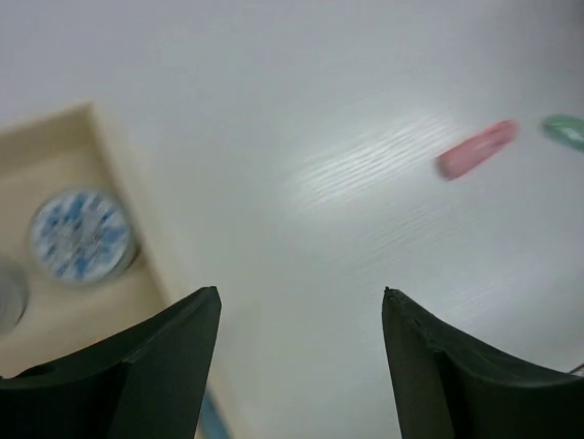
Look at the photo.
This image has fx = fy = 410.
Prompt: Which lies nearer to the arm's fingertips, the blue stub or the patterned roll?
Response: The patterned roll is the nearer one.

